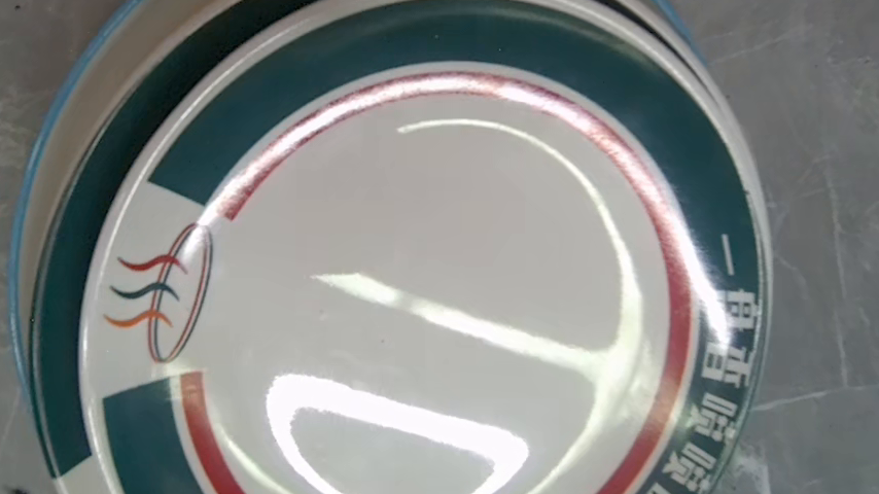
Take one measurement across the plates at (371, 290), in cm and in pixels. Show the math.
Actual span ≈ 19.3 cm
Endpoints: (25, 391), (757, 179)
Span in the image = √((757 − 25)² + (391 − 179)²) = 762 px
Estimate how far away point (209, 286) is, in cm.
17.9
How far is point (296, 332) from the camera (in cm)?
19.1
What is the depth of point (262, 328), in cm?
18.8
